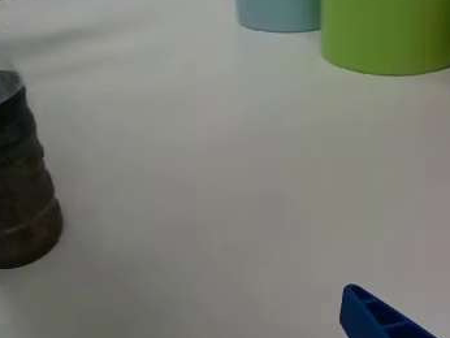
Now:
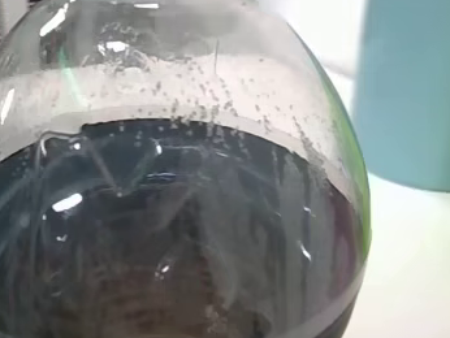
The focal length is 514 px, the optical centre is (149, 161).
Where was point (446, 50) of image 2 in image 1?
out of view
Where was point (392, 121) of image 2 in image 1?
out of view
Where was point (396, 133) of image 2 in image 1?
out of view
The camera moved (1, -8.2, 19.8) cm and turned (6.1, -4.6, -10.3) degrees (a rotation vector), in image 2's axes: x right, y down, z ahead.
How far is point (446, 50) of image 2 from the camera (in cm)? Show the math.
In image 1: out of view, so can't triangulate
Depth ≈ 38.9 cm
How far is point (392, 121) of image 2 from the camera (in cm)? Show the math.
In image 1: out of view, so can't triangulate
Depth ≈ 43.9 cm
